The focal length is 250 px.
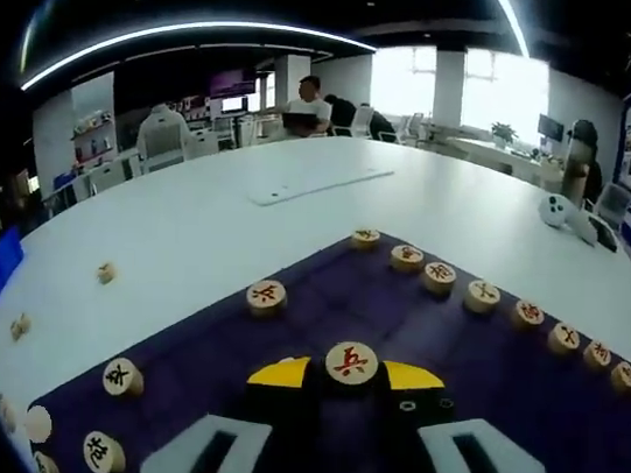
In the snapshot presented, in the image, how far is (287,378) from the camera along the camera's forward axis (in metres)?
0.084

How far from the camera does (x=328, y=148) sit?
0.744 meters

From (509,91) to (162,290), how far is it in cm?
502.2

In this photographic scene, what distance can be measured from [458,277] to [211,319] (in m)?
0.194

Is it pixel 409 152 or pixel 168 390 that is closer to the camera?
pixel 168 390

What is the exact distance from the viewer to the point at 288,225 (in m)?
0.272

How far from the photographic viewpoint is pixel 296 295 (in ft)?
0.561

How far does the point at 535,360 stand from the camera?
0.096 m

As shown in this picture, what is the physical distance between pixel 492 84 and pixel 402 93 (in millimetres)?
1932

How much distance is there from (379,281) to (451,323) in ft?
0.210

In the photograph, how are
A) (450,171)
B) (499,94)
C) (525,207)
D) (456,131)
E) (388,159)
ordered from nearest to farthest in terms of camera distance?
(525,207) < (450,171) < (388,159) < (499,94) < (456,131)

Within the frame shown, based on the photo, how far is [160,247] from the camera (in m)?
0.239

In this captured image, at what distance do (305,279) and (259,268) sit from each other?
0.043 m

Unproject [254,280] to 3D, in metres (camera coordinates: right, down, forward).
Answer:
(-0.048, 0.034, 0.189)

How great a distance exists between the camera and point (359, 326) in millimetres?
143

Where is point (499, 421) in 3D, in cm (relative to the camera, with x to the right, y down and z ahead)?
(9.2, 9.4, 7.2)

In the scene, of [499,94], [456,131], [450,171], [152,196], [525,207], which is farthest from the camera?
[456,131]

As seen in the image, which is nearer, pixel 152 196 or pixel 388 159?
pixel 152 196

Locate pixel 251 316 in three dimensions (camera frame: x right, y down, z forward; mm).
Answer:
(-43, 52, 153)

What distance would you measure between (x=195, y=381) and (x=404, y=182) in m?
0.428

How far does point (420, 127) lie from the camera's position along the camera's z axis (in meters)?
4.040

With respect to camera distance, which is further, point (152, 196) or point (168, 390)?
point (152, 196)

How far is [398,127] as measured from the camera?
410.4 centimetres
